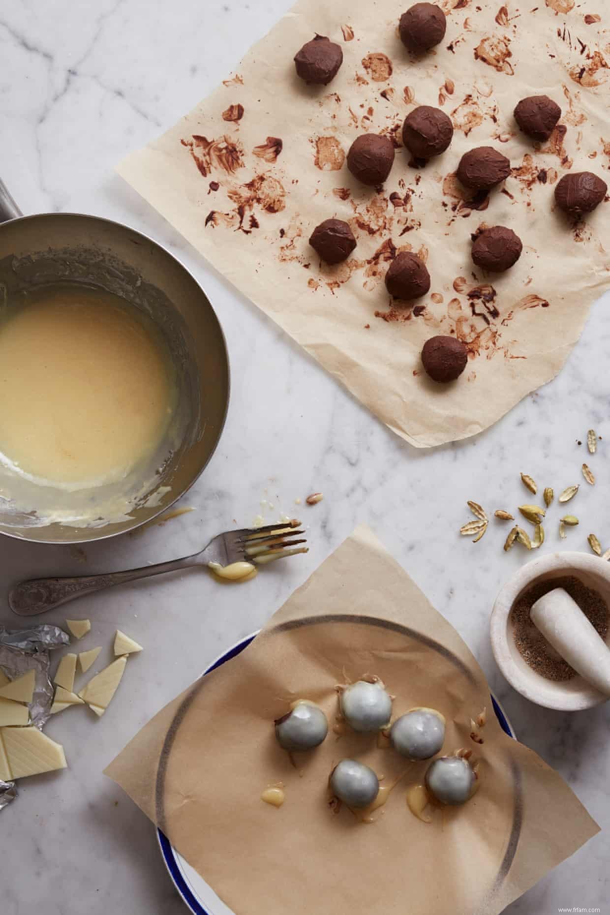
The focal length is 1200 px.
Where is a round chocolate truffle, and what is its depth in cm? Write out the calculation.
Pixel: (483, 168)
Endpoints: (457, 173), (509, 164)
Size in the image = √((509 − 457)² + (173 − 164)²) = 53 px
Physical size ≈ 3.4 cm
Distance from the camera = focal length × physical size / size in the image = 1200 × 3.4 / 53 = 77.0 cm
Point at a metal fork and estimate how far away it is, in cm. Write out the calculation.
Pixel: (214, 552)
Endpoints: (8, 604), (302, 533)
Size in the image = √((302 − 8)² + (604 − 533)²) = 302 px
Physical size ≈ 18.9 cm
Distance from the camera = focal length × physical size / size in the image = 1200 × 18.9 / 302 = 75.1 cm
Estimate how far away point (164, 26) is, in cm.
77.5
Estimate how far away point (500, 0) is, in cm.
77.9
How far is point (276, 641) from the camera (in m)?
0.73
